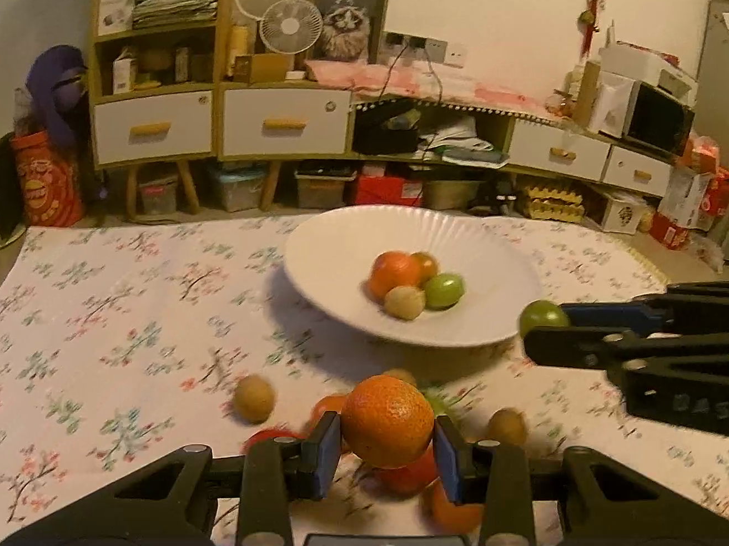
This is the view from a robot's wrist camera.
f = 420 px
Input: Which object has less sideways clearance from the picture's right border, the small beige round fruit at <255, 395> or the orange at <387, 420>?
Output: the orange
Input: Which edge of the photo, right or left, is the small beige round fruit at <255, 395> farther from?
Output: right
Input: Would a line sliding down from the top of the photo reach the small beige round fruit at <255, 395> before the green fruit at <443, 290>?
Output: no
